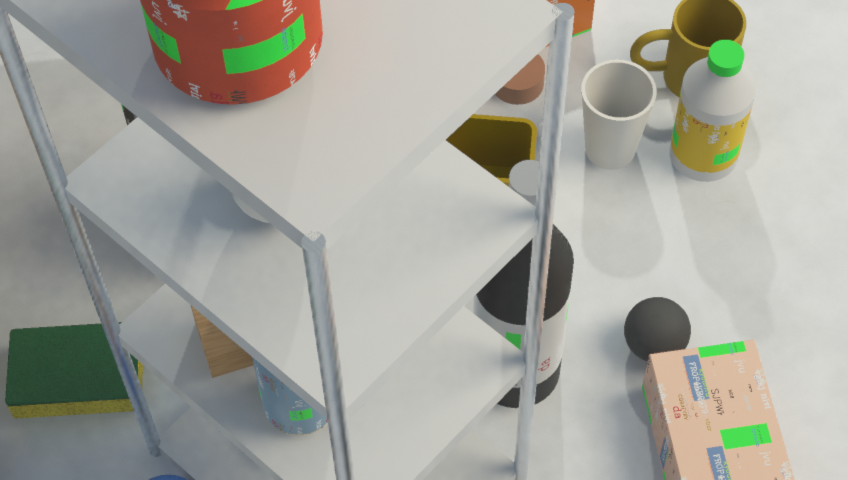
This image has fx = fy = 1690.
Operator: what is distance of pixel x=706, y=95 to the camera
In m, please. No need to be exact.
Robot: 1.5 m.
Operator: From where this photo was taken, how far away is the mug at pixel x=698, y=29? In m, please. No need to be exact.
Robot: 1.6 m.
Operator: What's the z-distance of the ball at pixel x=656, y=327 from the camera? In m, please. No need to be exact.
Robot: 1.4 m.
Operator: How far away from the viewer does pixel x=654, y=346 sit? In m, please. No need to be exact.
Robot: 1.4 m.
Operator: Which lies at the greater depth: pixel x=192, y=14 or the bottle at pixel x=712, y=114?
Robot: The bottle at pixel x=712, y=114.
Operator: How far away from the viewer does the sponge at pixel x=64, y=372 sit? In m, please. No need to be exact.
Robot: 1.4 m.
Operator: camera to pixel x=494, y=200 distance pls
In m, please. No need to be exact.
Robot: 1.1 m.
